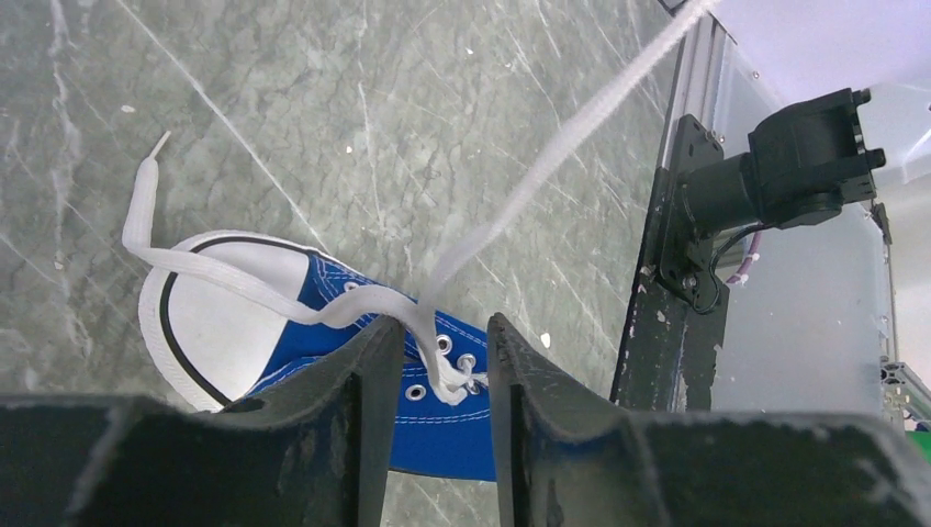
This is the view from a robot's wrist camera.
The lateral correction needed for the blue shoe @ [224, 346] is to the left.
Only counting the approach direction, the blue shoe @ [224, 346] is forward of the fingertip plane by 1.3 cm.
